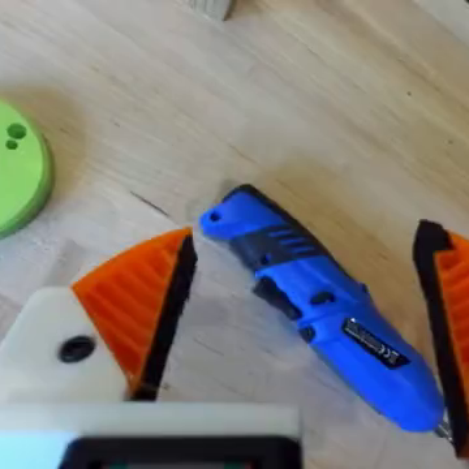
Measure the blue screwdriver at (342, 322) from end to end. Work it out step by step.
Actual size ≈ 19.8 cm
Endpoints: (221, 202), (442, 420)
Size in the image = √((442 − 221)² + (420 − 202)²) = 310 px
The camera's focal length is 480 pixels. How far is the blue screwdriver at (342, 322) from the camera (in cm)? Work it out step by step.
Depth = focal length × actual size / size in the image = 480 × 19.8 / 310 = 30.7 cm
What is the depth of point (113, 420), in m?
0.096
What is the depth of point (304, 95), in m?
0.381
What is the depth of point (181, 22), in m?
0.364
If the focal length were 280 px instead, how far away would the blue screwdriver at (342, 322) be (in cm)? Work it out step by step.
Depth = focal length × actual size / size in the image = 280 × 19.8 / 310 = 17.9 cm
